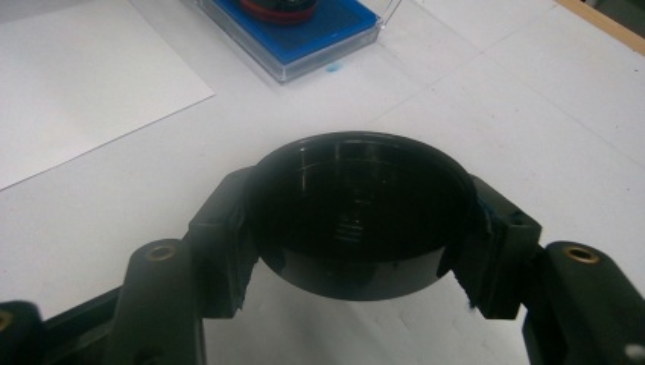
The camera's distance to pixel [189, 84] comes out to 18.2 centimetres.
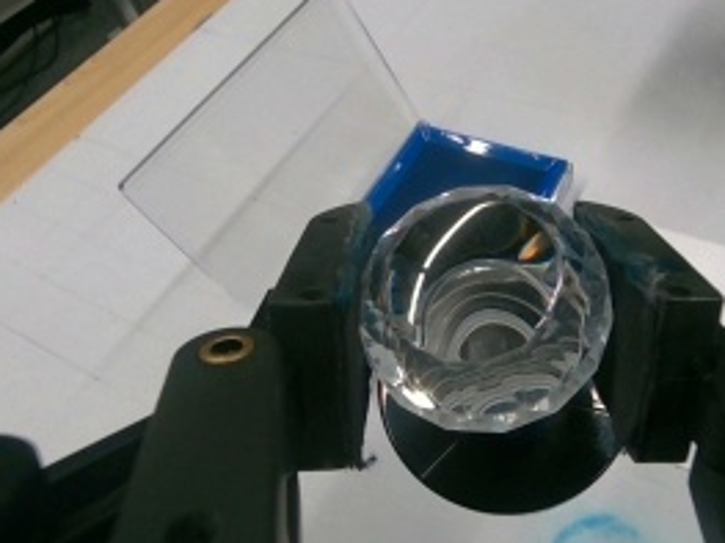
The camera's distance to pixel [23, 461] comes out to 6.5 centimetres.
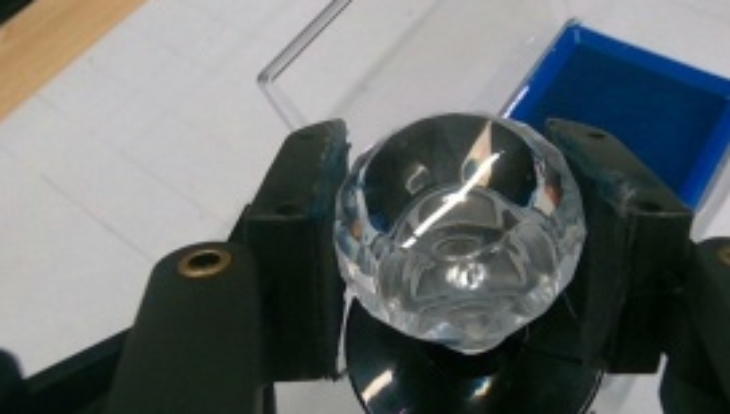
The camera's distance to pixel [334, 310] comes out to 9.0 centimetres.
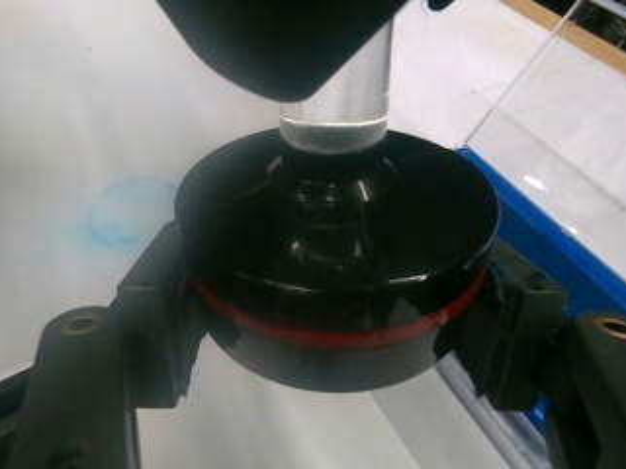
The camera's distance to pixel [562, 194] comes out to 24.7 centimetres.
